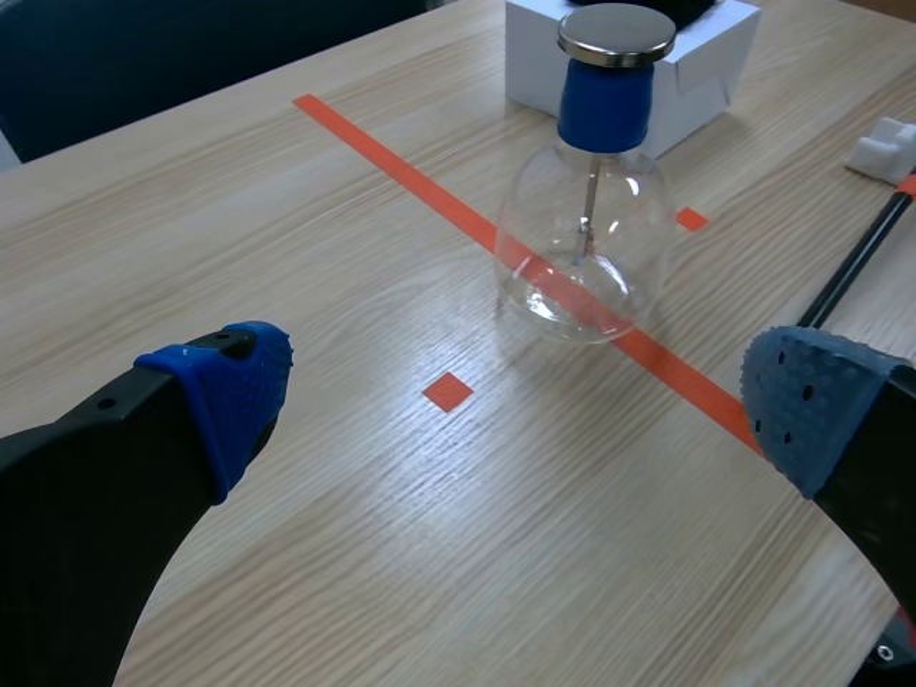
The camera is 25 centimetres above the table.
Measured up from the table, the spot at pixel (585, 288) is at 5 centimetres.
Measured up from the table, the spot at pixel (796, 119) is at 0 centimetres.
